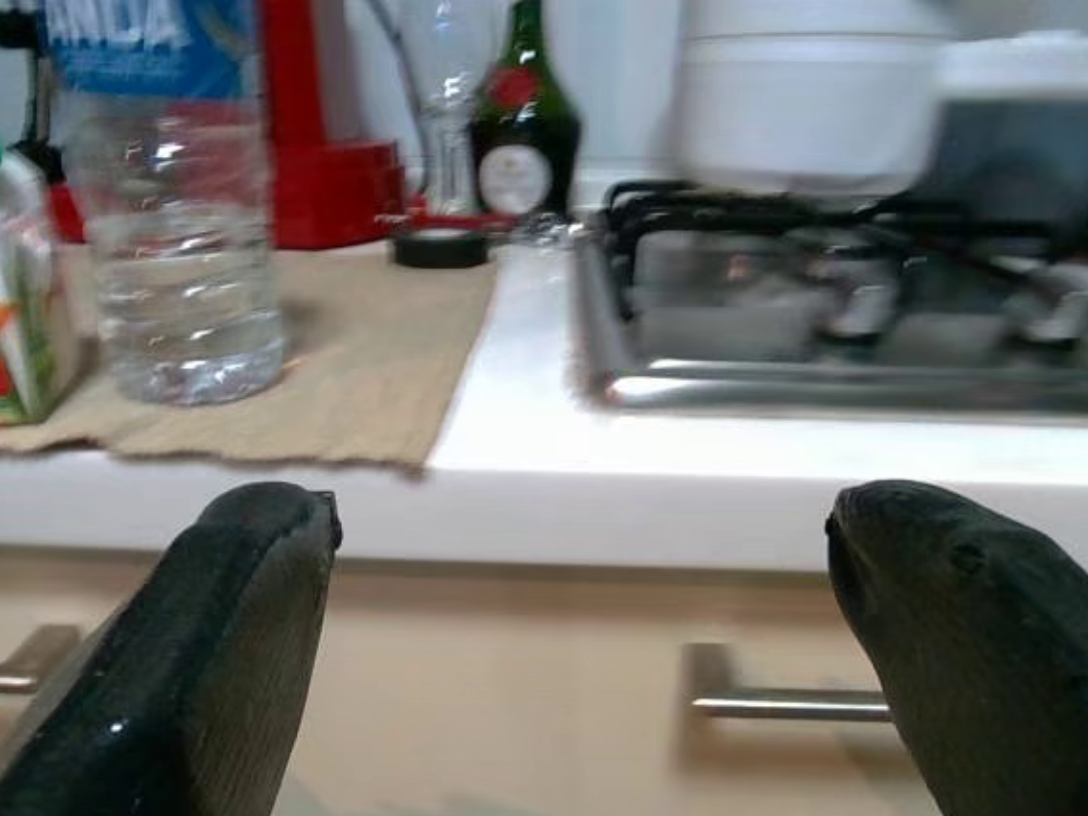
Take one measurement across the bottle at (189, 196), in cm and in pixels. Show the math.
Real span: about 6.1 cm
Endpoints: (78, 206), (267, 190)
Apparent span = sqrt((267 - 78)^2 + (206 - 190)^2) = 190 px
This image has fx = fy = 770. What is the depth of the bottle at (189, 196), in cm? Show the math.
Depth = focal length * real span / apparent span = 770 * 6.1 / 190 = 24.7 cm
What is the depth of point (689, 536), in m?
0.250
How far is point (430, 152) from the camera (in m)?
0.653
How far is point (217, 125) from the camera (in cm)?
24.6
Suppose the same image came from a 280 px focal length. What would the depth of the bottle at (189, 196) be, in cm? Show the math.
Depth = focal length * real span / apparent span = 280 * 6.1 / 190 = 9.0 cm
